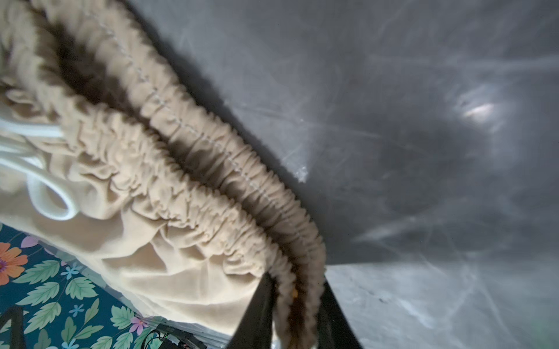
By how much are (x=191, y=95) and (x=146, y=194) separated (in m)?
0.050

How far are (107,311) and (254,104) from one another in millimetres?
896

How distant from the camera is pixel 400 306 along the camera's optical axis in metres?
0.096

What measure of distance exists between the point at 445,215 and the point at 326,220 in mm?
39

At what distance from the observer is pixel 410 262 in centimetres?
7.7

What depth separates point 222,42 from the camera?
56mm

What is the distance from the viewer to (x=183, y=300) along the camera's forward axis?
4.96 inches

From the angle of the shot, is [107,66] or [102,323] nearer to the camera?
[107,66]

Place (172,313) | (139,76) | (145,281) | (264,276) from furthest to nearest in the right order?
(172,313)
(145,281)
(264,276)
(139,76)

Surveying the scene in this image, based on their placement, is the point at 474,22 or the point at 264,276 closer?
the point at 474,22

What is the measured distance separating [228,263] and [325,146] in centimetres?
7.3

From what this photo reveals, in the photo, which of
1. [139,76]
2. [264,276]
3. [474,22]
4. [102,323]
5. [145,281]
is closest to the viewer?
[474,22]

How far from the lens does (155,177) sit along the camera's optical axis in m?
0.081

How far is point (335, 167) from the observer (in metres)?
0.066

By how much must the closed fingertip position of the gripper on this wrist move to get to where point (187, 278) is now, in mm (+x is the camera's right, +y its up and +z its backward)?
(-62, -11, -22)

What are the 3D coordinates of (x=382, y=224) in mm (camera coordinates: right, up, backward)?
(33, -19, -72)

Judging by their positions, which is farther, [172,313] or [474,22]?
[172,313]

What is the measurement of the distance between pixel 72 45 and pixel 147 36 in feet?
0.094

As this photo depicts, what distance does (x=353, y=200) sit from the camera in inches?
2.77

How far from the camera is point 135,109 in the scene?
7.1 cm

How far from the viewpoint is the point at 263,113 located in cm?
6.4

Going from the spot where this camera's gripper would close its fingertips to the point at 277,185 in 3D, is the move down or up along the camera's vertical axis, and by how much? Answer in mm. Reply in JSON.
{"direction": "up", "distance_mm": 44}

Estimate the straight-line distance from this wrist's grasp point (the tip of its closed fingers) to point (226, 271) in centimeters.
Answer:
3.2

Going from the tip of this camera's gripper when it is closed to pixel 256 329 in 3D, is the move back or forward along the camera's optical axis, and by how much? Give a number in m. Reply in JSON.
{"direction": "back", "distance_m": 0.033}

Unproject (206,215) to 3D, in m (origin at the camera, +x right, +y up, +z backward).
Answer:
(-0.037, -0.019, -0.084)

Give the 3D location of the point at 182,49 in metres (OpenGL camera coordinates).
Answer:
(-0.034, 0.035, -0.061)

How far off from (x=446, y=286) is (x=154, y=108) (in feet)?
0.419
